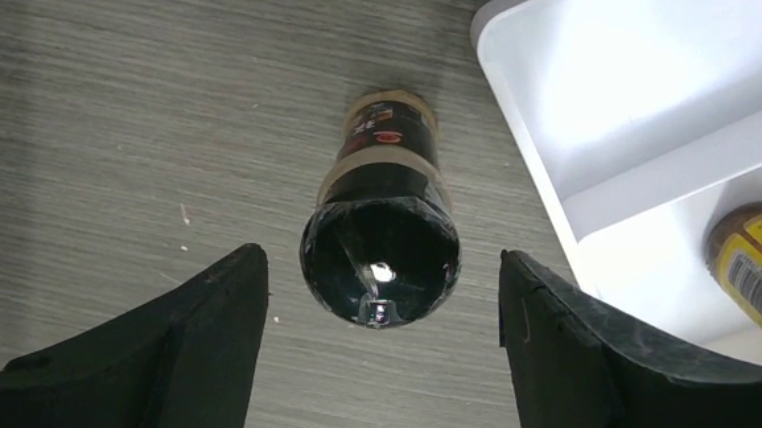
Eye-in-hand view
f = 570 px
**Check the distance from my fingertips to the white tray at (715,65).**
about 160 mm

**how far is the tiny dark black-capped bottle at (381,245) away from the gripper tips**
about 11 mm

